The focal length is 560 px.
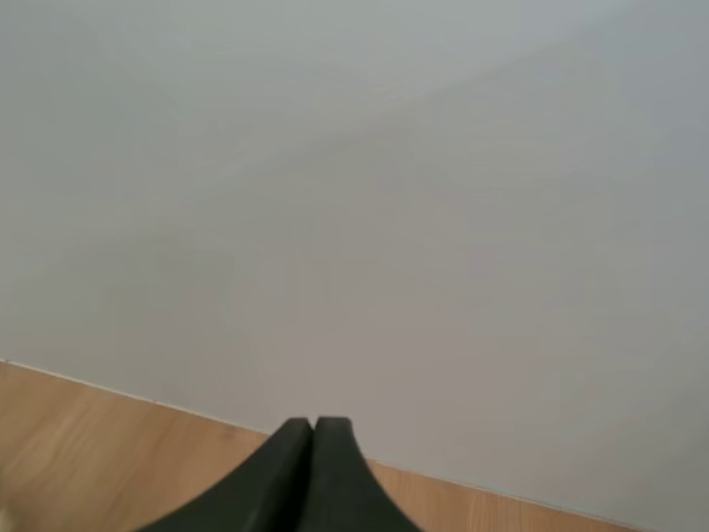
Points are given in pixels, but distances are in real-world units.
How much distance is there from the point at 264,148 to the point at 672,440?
0.377 meters

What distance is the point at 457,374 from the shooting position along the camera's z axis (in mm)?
423

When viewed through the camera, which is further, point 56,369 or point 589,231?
point 56,369

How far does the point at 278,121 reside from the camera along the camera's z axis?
14.29 inches

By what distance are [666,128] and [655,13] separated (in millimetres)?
64

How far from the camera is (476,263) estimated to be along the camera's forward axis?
381 millimetres

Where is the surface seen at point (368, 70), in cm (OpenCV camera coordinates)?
(0.9, -11.7, 34.0)

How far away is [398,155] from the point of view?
35.9cm

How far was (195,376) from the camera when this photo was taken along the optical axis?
46.9 centimetres

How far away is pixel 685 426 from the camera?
1.338ft

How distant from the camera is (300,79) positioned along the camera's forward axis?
1.146 feet

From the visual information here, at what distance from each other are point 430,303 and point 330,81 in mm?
166

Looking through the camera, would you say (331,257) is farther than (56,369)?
No

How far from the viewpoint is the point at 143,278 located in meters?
0.435

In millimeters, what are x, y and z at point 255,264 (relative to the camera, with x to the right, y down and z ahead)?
(-72, -1, 412)

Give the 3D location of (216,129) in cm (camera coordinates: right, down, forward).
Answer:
(-9.0, -8.9, 37.3)

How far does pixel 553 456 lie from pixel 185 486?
292mm

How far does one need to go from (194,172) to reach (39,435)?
24.3cm

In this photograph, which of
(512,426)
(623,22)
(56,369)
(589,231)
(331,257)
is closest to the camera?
(623,22)

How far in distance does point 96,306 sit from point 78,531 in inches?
6.68

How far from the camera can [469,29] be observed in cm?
32.0

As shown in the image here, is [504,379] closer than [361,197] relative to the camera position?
No

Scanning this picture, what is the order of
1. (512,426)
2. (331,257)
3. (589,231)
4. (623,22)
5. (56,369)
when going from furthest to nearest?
(56,369) > (512,426) > (331,257) > (589,231) > (623,22)
